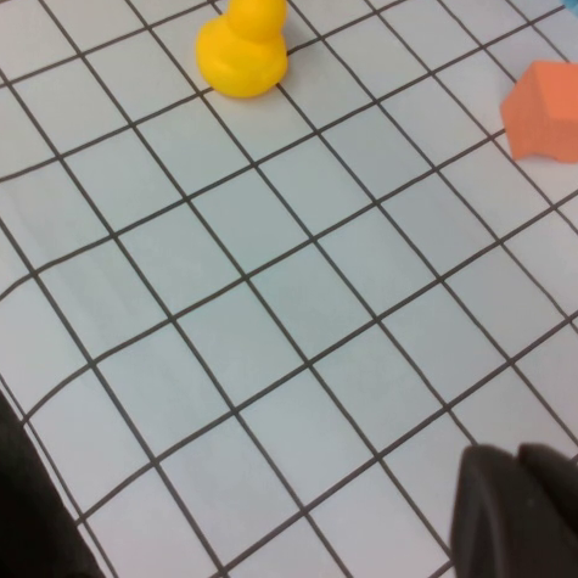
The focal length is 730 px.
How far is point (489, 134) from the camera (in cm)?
38.6
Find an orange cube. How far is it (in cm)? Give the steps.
Position in the image: (556, 108)
Edge pixels: (552, 157), (559, 63)
Apparent size = √((559 - 552)² + (157 - 63)²) = 94 px
True size ≈ 4.6 cm
Distance from the camera = focal length · true size / apparent size = 730 · 4.6 / 94 = 35.7 cm
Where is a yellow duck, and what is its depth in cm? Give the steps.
Position in the image: (240, 45)
Edge pixels: (196, 45), (285, 45)
Apparent size = 285 - 196 = 89 px
True size ≈ 4.4 cm
Distance from the camera = focal length · true size / apparent size = 730 · 4.4 / 89 = 36.1 cm
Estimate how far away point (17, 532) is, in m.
1.10
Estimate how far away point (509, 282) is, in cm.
34.8
